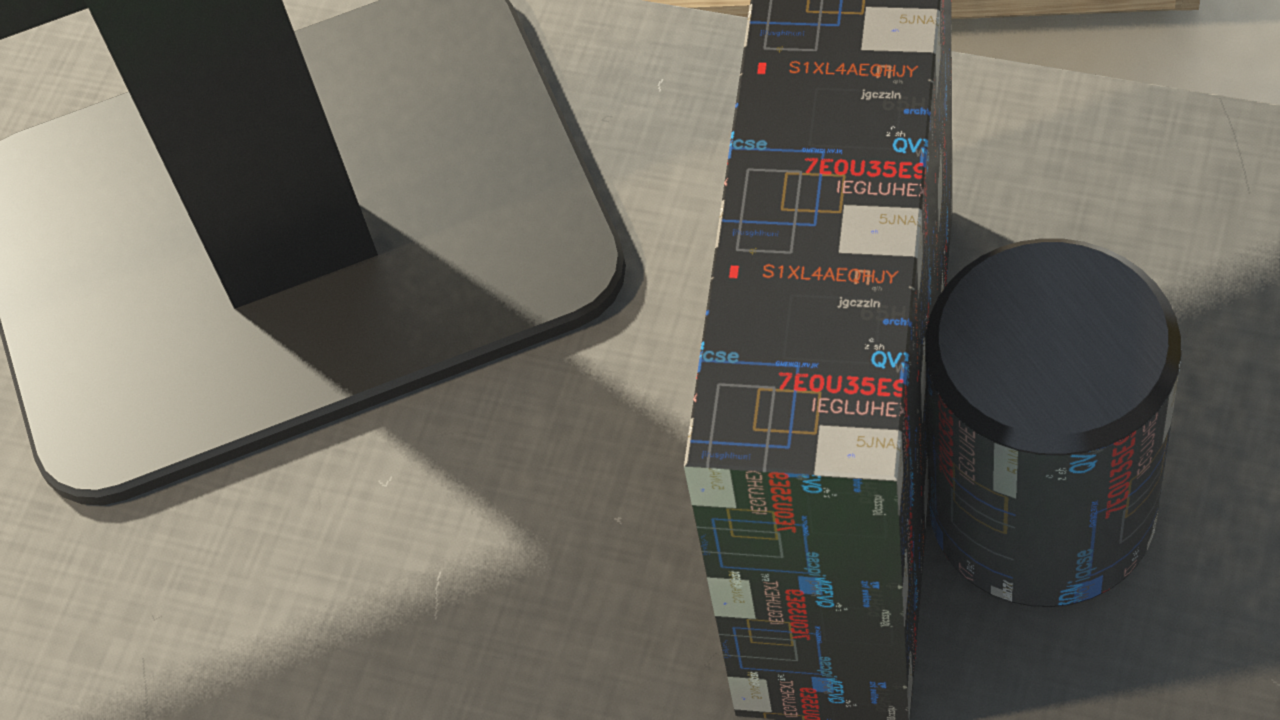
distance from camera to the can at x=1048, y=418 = 68 cm
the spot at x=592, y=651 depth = 78 cm
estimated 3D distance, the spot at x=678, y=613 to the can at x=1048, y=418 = 16 cm
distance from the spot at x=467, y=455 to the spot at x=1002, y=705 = 20 cm
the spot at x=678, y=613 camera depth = 78 cm
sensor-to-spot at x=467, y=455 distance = 82 cm
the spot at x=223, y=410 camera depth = 83 cm
